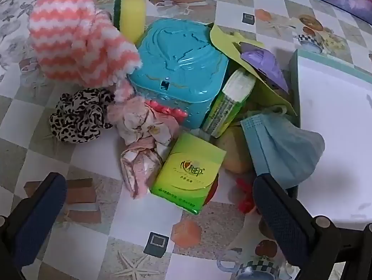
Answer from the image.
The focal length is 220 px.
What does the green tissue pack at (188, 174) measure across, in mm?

47

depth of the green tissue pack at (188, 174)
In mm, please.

183

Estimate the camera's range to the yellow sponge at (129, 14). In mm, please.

186

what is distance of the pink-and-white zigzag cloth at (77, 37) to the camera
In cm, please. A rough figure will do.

17

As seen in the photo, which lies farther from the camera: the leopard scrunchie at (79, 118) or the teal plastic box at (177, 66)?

leopard scrunchie

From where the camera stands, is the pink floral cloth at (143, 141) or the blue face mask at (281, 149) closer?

blue face mask

